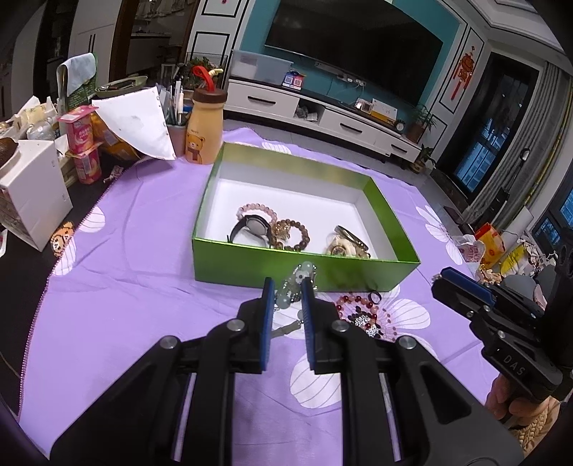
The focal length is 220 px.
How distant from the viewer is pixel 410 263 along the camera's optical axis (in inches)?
9.69

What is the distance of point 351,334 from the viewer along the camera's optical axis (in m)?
0.07

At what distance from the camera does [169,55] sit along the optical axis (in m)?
2.35

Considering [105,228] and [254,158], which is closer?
[105,228]

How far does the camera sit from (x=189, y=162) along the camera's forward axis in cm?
37.7

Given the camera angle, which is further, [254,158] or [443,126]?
[443,126]

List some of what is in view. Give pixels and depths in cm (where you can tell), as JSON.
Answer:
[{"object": "white box", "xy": [34, 194]}, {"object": "green box", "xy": [250, 259], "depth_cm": 20.4}, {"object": "pen cup", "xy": [176, 132], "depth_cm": 34.6}, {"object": "red bead bracelet", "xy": [359, 311]}, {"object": "bear-printed bottle", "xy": [205, 126], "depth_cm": 33.8}, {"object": "black watch", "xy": [250, 227], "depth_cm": 29.3}]

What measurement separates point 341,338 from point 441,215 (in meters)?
2.23

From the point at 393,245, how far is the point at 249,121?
5.858 ft

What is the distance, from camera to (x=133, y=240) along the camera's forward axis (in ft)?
0.75

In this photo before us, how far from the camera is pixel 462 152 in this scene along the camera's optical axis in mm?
2235

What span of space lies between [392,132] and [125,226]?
2.25 meters

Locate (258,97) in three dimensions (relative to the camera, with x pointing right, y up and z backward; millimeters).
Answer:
(-227, 1056, -1567)

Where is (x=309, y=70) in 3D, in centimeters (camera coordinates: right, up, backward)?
(21.2, 146.8, -167.1)

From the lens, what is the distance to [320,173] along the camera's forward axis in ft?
1.24

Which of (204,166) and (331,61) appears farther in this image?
(331,61)

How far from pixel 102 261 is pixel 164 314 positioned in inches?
4.23

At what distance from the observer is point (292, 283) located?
5.11 inches
